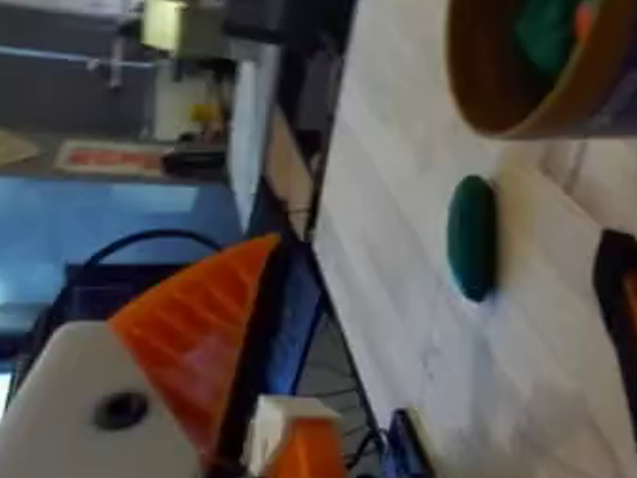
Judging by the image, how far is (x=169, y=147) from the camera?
12.336ft

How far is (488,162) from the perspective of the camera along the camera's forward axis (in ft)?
1.653

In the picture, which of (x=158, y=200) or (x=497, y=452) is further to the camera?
(x=158, y=200)

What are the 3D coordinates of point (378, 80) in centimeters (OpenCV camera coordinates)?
(6.8, -18.0, 78.2)

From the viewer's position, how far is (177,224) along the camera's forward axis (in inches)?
134.61

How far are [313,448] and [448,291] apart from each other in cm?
25.7

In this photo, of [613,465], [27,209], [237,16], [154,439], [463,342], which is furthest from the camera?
[27,209]

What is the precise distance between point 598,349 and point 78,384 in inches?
11.46

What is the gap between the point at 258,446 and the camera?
38.9 centimetres

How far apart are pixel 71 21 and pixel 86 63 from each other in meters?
0.265

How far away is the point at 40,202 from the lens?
326.9 centimetres

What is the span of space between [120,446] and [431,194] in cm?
49.6

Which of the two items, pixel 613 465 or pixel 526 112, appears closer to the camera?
pixel 526 112

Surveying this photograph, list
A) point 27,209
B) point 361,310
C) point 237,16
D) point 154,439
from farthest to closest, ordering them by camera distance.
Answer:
point 27,209, point 237,16, point 361,310, point 154,439

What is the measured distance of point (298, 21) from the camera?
2110 mm

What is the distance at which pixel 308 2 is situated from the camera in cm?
210.3

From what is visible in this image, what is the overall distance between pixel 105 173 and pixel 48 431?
3.395 metres

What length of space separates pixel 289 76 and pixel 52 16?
114.13 inches

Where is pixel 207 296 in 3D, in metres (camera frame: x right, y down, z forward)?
(-0.027, 0.015, 0.182)

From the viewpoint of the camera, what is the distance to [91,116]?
4743 mm

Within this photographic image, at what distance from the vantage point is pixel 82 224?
3.333 m

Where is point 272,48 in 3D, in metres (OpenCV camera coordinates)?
(-0.150, -0.638, 2.353)
